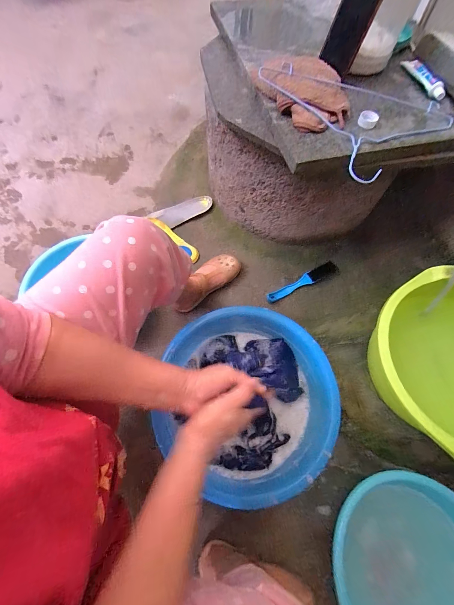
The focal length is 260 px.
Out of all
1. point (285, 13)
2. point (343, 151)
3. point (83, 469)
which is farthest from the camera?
point (285, 13)

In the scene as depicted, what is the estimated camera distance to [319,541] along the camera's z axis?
0.583 meters

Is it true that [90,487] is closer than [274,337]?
Yes

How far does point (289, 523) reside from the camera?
23.55 inches

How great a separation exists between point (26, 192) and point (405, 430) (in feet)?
4.877

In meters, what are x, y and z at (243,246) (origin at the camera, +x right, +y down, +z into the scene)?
(0.055, -0.184, 0.847)

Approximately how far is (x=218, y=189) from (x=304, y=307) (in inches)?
18.45

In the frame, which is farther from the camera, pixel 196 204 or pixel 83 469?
pixel 196 204

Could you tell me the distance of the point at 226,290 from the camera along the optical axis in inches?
31.93

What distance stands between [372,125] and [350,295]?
0.431 metres

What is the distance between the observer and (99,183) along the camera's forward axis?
1025mm

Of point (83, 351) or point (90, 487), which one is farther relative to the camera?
point (83, 351)

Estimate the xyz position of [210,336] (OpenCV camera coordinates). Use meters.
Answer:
(-0.041, 0.086, 0.655)

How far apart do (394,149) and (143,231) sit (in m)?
0.487

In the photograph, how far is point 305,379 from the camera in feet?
2.091

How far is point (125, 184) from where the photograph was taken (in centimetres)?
103.9

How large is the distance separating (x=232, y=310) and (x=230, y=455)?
31.3 centimetres

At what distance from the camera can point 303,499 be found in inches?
24.71

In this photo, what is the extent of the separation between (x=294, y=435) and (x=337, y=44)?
84.1 cm

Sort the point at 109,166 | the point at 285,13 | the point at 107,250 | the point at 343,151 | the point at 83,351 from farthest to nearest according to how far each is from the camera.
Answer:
the point at 109,166 > the point at 285,13 > the point at 343,151 > the point at 107,250 > the point at 83,351

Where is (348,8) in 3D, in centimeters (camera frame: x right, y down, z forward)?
(23.5, -56.7, 49.7)

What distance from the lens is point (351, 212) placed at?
0.698m

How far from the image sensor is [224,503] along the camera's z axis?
490mm
